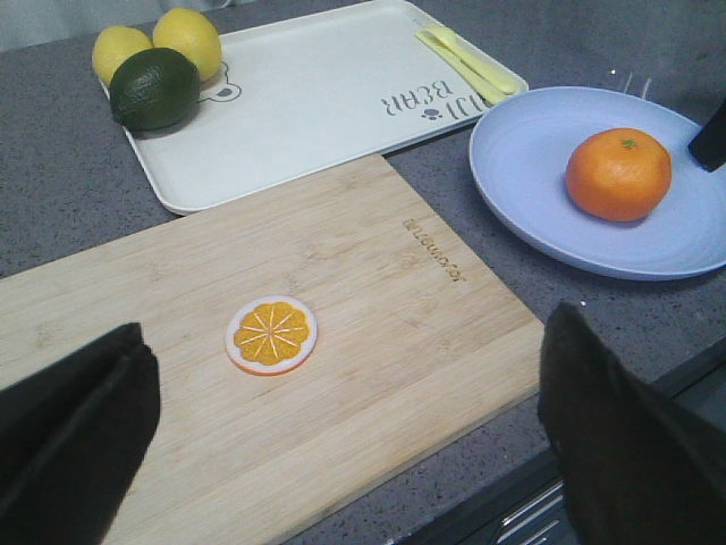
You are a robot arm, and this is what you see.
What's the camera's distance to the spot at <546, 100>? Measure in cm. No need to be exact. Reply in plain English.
Somewhere near 53 centimeters.
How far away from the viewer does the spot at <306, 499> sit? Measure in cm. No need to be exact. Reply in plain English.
It's 29 centimeters away.
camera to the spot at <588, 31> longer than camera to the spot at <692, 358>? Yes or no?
Yes
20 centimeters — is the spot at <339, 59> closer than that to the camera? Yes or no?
No
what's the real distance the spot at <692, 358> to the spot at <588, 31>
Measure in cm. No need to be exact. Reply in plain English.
Looks like 46 centimeters.
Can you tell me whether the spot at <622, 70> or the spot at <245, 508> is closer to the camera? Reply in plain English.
The spot at <245, 508> is nearer the lens.
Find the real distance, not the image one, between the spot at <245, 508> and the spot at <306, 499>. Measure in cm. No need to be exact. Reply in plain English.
It's about 3 centimeters.
